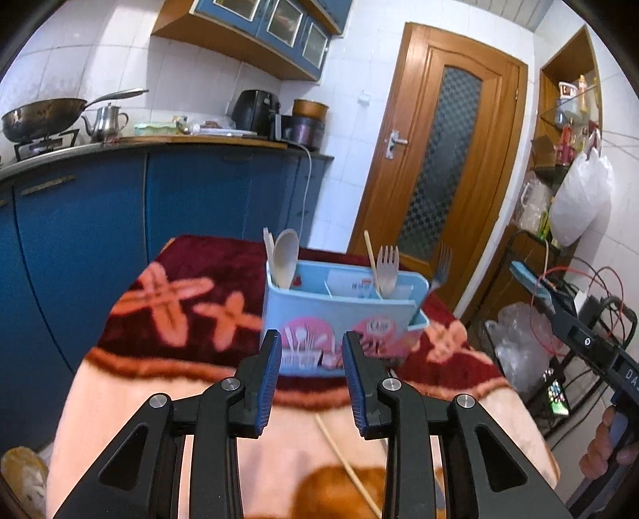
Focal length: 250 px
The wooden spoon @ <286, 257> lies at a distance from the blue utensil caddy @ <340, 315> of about 7 cm.
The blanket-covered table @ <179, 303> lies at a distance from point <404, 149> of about 139 cm.
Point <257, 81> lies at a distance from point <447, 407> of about 177 cm.
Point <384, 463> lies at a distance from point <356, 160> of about 158 cm.
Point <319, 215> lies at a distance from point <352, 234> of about 26 cm.
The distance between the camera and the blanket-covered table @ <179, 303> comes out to 30 cm.
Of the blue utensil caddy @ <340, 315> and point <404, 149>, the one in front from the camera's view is the blue utensil caddy @ <340, 315>.
